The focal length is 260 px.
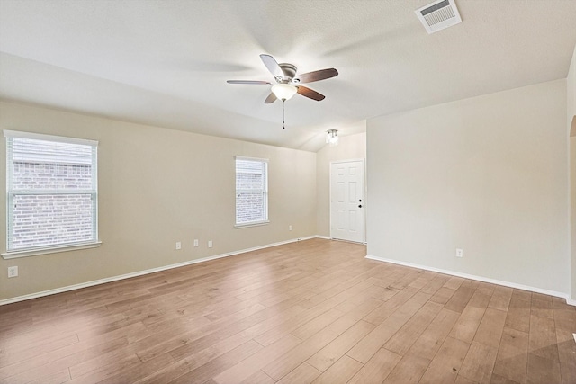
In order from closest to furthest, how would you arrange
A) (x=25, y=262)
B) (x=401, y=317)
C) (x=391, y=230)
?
(x=401, y=317)
(x=25, y=262)
(x=391, y=230)

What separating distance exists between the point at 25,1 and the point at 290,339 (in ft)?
10.9

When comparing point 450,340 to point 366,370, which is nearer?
point 366,370

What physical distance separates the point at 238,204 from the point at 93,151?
272 centimetres

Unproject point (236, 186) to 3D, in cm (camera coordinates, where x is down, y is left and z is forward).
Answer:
(-12, 111, 564)

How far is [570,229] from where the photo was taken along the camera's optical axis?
3156 millimetres

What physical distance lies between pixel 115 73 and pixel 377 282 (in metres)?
4.26

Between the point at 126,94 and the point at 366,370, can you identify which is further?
the point at 126,94

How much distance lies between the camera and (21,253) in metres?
3.28

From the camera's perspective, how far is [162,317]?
2803 mm

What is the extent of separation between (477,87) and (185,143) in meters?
4.60

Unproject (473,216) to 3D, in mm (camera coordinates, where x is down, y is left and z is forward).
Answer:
(356, -2724, 3865)

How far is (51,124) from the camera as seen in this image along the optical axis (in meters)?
3.49

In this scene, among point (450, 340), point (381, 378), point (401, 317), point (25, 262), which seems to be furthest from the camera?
point (25, 262)

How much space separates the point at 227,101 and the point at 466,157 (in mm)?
3677

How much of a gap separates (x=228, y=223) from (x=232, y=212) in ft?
0.80

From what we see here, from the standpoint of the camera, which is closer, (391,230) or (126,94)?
(126,94)

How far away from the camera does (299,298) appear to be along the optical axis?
10.8 ft

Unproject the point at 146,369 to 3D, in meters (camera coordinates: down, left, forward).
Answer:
(1.34, 1.07, 1.99)

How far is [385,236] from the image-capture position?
4.85 metres

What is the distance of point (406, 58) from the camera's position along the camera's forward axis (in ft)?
8.98

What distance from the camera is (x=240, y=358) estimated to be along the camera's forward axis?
6.92ft

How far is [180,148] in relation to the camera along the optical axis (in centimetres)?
476
